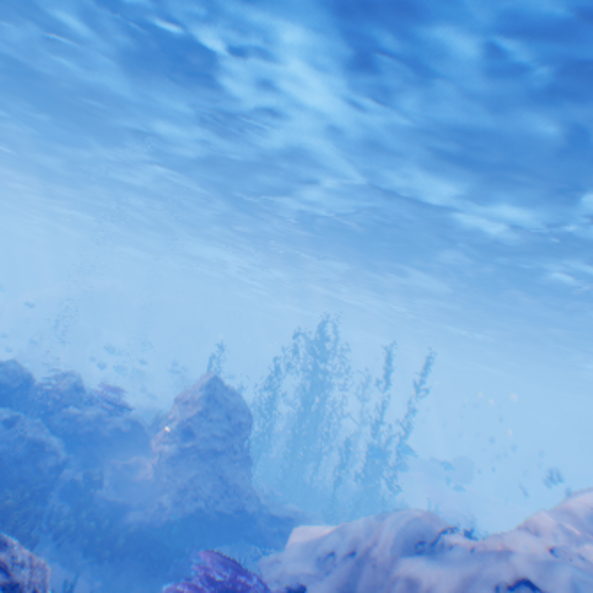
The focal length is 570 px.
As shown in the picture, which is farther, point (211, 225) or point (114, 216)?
point (114, 216)

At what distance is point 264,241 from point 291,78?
19129 millimetres

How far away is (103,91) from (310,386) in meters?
14.5

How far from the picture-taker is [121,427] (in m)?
15.6

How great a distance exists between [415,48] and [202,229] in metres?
24.4

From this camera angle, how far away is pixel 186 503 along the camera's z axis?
1350cm

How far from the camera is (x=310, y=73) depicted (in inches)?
567

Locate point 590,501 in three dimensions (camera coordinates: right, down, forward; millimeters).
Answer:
(5485, 3871, 11835)

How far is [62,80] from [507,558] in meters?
18.9

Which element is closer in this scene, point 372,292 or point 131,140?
point 131,140

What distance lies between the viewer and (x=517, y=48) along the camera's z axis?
38.4ft

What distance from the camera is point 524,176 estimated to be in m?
17.0

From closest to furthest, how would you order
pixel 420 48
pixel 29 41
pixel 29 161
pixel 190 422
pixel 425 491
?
pixel 420 48, pixel 190 422, pixel 29 41, pixel 29 161, pixel 425 491

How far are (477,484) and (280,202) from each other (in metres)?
42.8

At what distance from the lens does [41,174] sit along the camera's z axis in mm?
33045

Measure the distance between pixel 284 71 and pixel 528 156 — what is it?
6.90 metres

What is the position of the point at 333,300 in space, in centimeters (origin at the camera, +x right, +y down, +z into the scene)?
(269, 16, 4671)

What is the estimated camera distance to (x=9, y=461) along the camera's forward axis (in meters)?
12.2

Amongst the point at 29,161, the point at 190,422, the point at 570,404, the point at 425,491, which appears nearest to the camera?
the point at 190,422

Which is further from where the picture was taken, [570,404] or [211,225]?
[570,404]

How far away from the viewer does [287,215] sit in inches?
1068

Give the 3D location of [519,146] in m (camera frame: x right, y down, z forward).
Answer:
(5.68, -3.97, 15.42)

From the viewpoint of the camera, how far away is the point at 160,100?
18.2 meters
